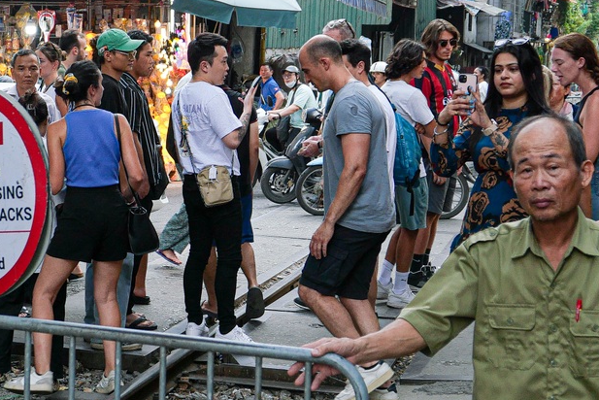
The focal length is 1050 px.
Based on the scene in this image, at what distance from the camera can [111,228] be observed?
622 cm

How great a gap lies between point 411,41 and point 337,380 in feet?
9.00

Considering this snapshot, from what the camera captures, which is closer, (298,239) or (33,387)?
(33,387)

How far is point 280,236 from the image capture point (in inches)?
480

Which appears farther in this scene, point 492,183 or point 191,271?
point 191,271

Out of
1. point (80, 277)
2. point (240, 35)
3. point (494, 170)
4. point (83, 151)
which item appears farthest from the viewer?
point (240, 35)

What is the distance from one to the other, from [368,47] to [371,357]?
4.69 m

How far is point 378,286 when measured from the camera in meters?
8.94

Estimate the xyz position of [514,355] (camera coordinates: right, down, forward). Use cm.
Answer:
(59, 43, 290)

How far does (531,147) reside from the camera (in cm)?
299

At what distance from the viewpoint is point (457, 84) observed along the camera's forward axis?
558 centimetres

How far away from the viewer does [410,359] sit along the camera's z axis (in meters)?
7.48

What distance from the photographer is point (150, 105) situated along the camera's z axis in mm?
16177

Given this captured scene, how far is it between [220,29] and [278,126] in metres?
4.68

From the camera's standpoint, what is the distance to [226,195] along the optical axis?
6.78 m

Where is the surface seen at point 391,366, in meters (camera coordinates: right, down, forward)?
(0.59, 1.06, 6.72)

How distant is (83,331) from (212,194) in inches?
150

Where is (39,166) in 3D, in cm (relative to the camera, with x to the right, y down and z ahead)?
(-79, -10, 317)

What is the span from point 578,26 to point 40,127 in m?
67.6

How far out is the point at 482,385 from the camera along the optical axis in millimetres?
2955

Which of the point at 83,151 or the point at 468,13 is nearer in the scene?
the point at 83,151

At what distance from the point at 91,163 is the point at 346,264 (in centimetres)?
162

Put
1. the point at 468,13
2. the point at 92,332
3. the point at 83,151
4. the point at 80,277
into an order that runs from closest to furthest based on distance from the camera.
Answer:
1. the point at 92,332
2. the point at 83,151
3. the point at 80,277
4. the point at 468,13
